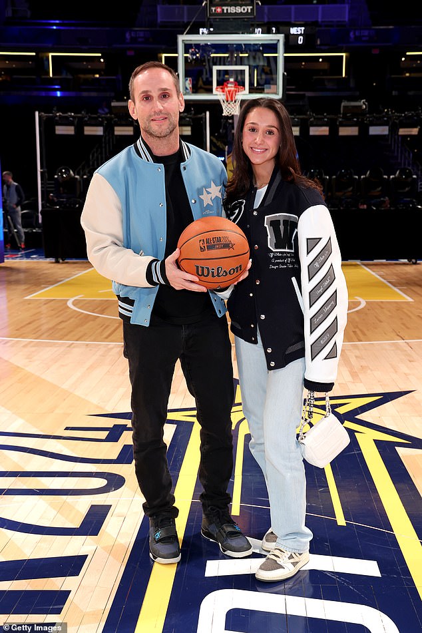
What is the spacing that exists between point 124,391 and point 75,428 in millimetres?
762

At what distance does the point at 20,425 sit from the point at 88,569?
5.68 ft

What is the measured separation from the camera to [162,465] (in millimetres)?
2664

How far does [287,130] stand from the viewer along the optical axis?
244 centimetres

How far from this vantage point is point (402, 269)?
11.3 metres

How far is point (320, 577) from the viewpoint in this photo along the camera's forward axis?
2.47 metres

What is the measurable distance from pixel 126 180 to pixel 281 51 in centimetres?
979

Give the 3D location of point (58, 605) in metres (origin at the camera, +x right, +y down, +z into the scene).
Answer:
(-0.53, 1.00, 2.31)

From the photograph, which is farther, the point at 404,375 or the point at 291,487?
the point at 404,375

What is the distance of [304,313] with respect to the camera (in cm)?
240

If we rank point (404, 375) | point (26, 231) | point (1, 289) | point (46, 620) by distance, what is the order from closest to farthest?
point (46, 620) < point (404, 375) < point (1, 289) < point (26, 231)

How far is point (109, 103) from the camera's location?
63.7ft

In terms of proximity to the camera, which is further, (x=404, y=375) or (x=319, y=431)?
(x=404, y=375)

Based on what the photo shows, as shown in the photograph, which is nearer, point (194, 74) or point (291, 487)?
point (291, 487)

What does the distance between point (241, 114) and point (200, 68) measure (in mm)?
9840

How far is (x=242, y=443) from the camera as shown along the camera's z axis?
3.85 metres

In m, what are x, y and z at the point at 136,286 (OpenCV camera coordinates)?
(-0.28, -0.11, 2.49)

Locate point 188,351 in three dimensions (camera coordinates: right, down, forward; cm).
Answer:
(-9, 14, 262)

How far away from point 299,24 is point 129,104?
17.4 metres

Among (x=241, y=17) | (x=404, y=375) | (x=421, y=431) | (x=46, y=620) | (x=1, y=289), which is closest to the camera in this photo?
(x=46, y=620)

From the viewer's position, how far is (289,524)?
97.6 inches

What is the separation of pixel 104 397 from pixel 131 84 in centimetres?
256

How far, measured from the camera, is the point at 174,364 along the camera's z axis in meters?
2.66
